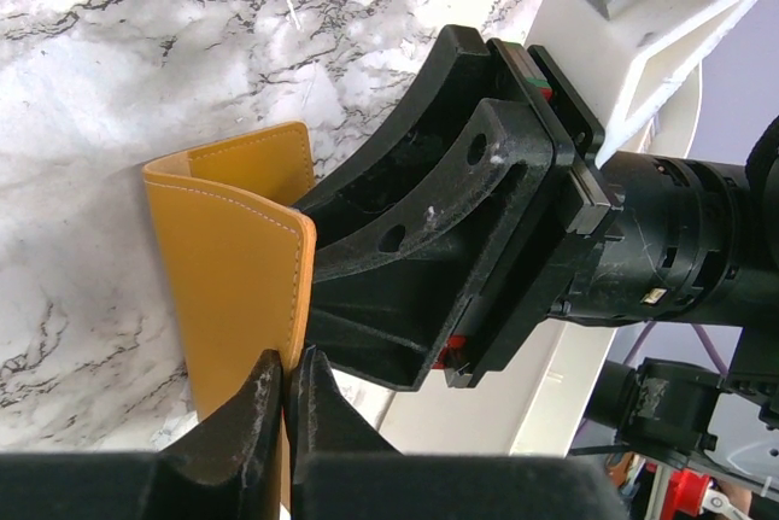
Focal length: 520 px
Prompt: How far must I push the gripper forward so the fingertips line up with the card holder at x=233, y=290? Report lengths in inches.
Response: 0.6

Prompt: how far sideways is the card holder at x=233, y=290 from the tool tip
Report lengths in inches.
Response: 0.7 left

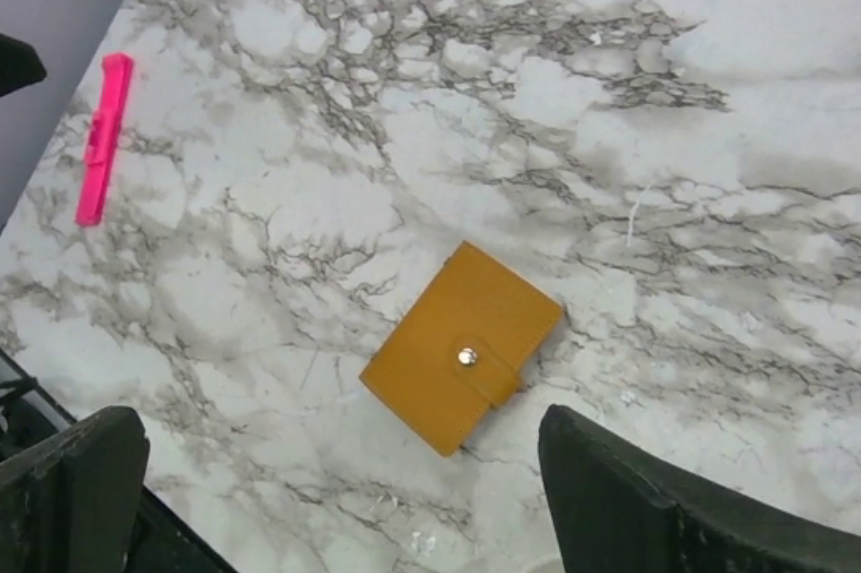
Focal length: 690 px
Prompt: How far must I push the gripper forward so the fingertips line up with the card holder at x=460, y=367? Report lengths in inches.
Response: 5.9

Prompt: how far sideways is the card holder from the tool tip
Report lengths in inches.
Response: 2.4 right

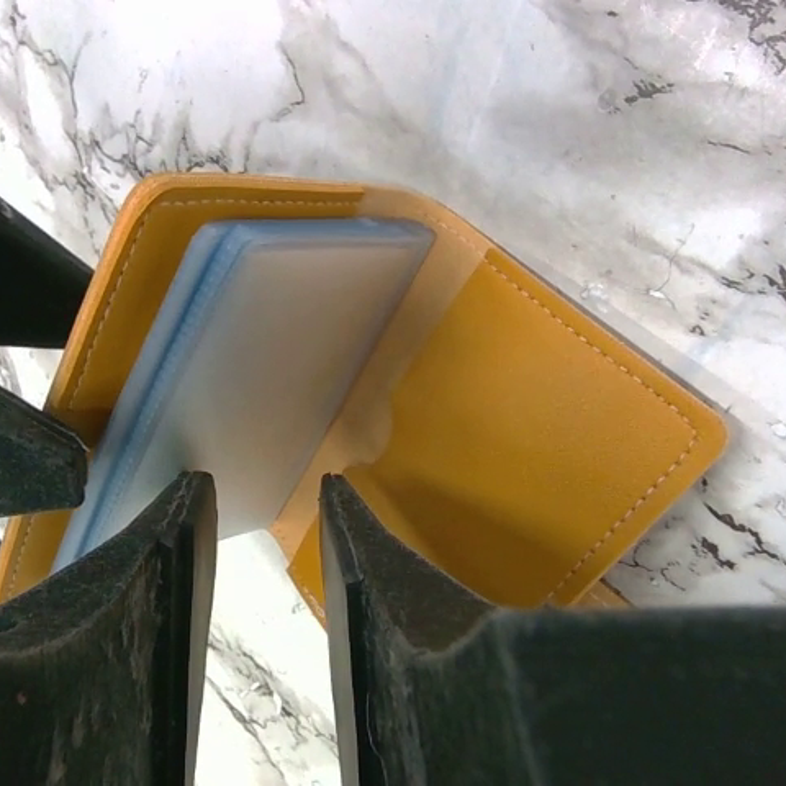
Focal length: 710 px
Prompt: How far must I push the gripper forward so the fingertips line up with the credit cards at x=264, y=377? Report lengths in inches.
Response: 0.6

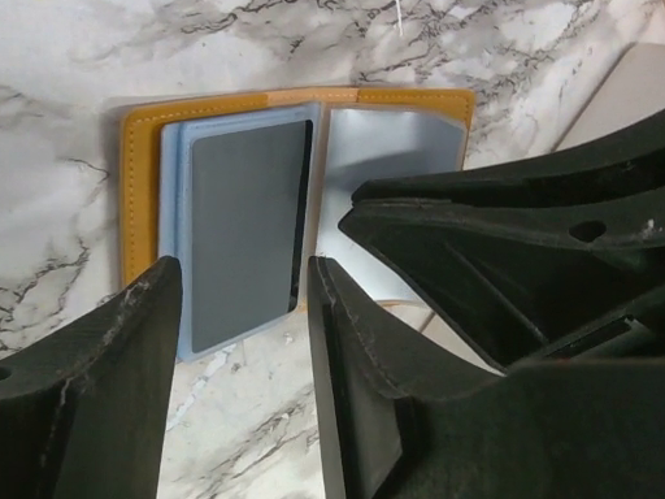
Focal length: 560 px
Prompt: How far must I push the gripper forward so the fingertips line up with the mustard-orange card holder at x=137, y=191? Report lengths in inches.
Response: 1.4

